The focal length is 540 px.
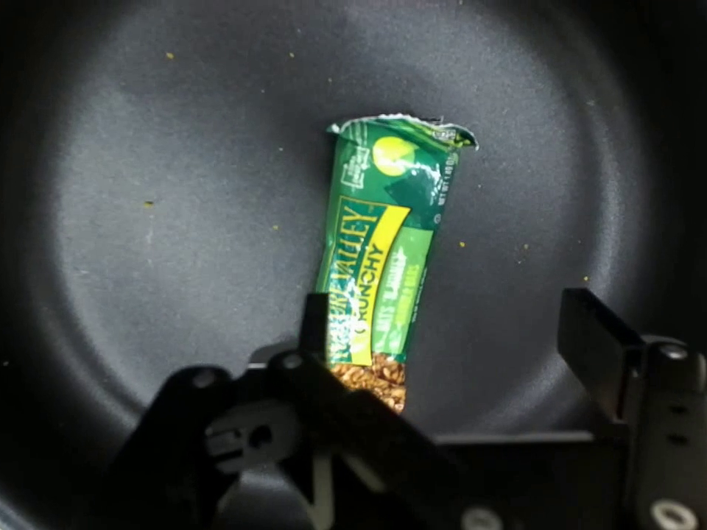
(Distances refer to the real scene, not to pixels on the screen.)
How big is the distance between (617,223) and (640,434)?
155mm

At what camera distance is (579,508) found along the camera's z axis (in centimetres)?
7.9

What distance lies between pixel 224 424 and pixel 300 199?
0.120 metres

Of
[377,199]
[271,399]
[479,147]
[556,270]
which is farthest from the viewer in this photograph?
[556,270]

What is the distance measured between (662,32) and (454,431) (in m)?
0.183

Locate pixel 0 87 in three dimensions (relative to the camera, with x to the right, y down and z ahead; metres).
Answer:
(-0.109, -0.055, 0.164)

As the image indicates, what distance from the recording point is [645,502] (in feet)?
0.235

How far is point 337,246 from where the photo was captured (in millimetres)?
195

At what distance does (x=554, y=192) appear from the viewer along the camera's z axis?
0.720 ft

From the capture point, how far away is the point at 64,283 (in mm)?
208

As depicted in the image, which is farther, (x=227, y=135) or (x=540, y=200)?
(x=540, y=200)

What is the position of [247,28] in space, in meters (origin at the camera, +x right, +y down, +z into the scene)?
(-0.036, -0.081, 0.183)

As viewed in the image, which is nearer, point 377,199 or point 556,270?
point 377,199

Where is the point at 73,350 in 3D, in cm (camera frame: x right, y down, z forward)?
(-11.3, 3.4, 21.6)

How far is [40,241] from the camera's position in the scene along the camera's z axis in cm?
19.9

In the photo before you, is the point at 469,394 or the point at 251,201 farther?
the point at 469,394

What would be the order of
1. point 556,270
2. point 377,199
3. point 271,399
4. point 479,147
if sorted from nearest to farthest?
point 271,399
point 377,199
point 479,147
point 556,270

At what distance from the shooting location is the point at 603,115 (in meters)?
0.202

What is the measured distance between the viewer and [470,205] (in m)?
0.218

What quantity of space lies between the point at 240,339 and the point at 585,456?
0.164 metres

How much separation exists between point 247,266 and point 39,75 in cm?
9.7

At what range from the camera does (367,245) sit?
0.635 feet

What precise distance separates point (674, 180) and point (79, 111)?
0.214 meters
